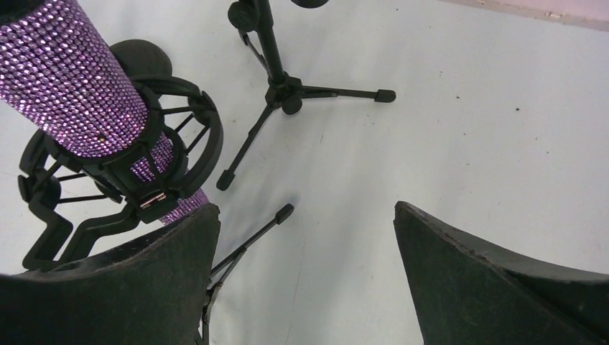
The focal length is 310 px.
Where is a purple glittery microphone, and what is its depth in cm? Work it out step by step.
Position in the image: (66, 86)
Endpoints: (13, 107), (106, 46)
Apparent size = √((106 − 13)² + (107 − 46)²) = 111 px
Physical size ≈ 4.0 cm
Distance from the camera = focal length × physical size / apparent size = 310 × 4.0 / 111 = 11.2 cm
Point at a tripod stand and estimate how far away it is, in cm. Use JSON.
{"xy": [250, 16], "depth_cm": 21.9}
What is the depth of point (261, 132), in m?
0.349
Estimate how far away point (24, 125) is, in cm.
38.5
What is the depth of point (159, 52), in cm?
38.9
